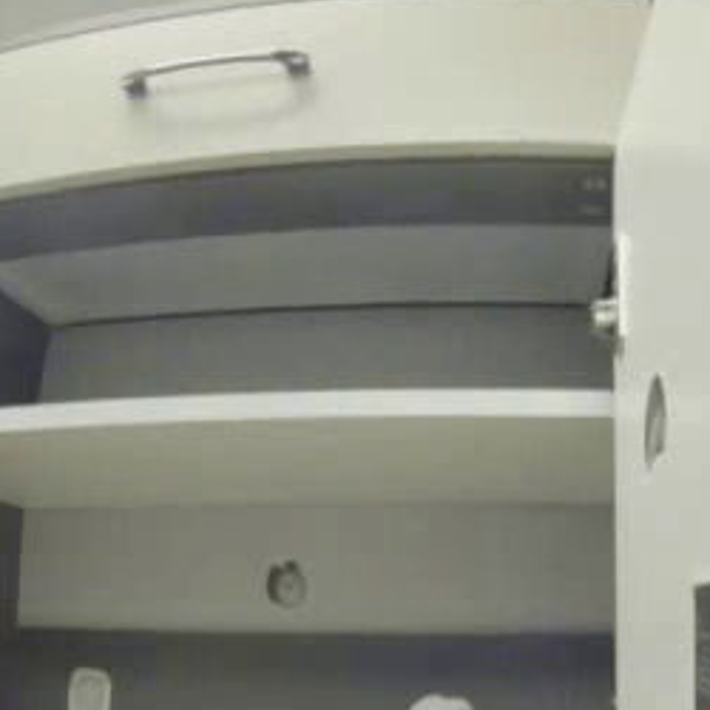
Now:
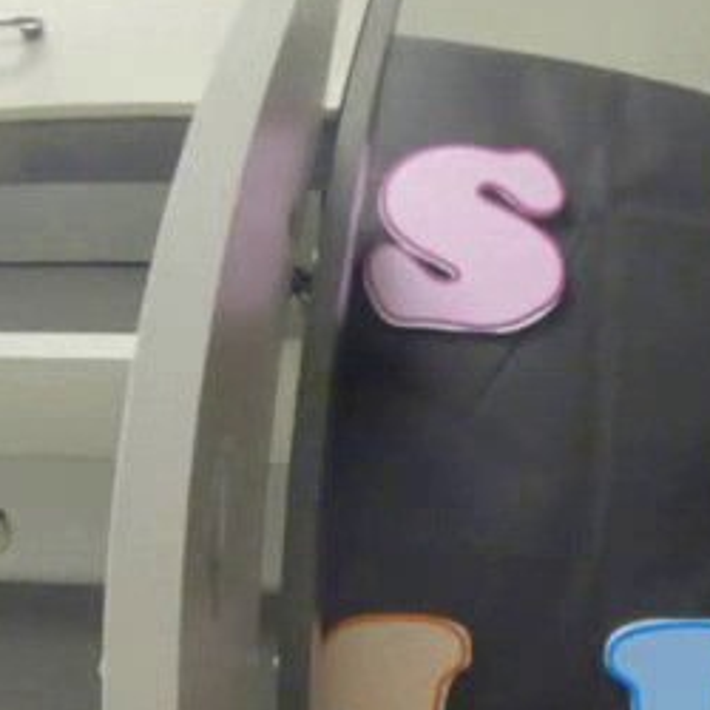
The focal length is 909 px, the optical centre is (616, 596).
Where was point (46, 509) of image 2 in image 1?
[342, 559]
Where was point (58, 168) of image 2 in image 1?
[333, 212]
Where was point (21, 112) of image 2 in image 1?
[296, 154]
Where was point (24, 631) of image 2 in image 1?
[326, 682]
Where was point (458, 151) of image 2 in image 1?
hidden
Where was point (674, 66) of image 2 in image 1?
out of view
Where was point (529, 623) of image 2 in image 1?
out of view
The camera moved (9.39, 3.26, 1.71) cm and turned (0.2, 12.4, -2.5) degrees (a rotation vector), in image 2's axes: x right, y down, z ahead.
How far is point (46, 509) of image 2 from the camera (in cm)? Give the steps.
Match in image 1: (342, 559)
Lens distortion: too large to triangulate
Depth by eye ≈ 63.1 cm
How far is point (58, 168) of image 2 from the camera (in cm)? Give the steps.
Match in image 1: (333, 212)
Lens distortion: too large to triangulate
Depth by eye ≈ 45.6 cm
